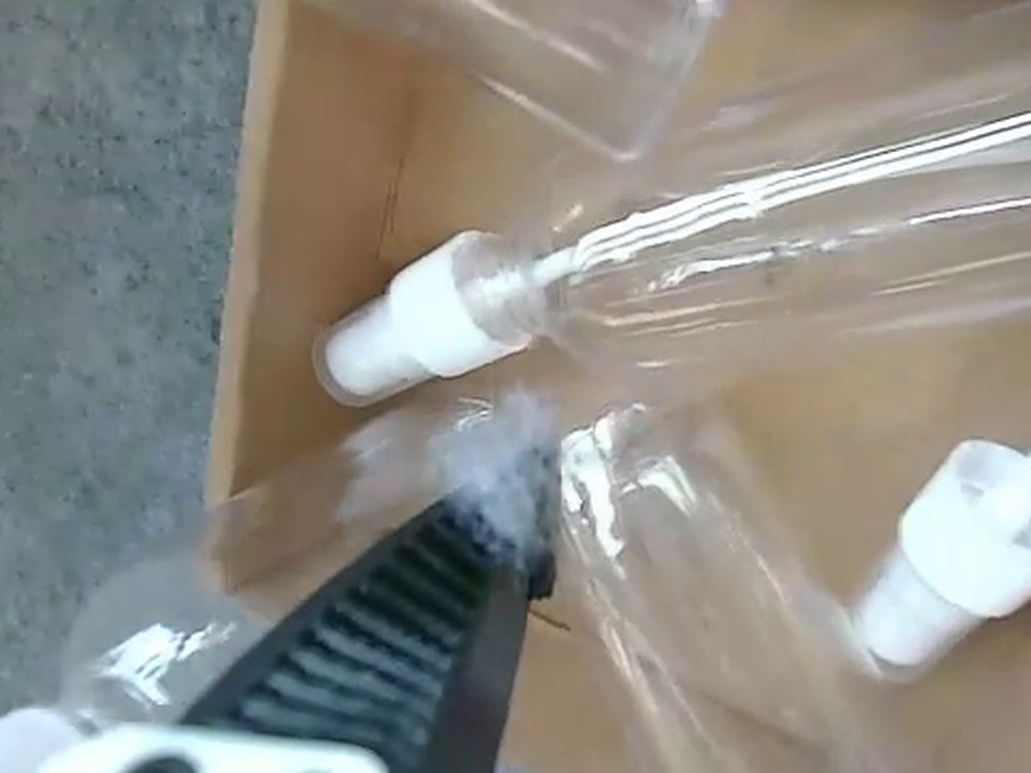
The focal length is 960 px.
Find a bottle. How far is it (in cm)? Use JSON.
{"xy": [1002, 163], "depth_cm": 14.9}
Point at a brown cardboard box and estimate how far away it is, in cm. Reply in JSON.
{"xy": [378, 152], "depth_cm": 18.2}
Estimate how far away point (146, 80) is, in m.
0.203
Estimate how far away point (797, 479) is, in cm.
17.7
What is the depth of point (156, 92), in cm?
20.3
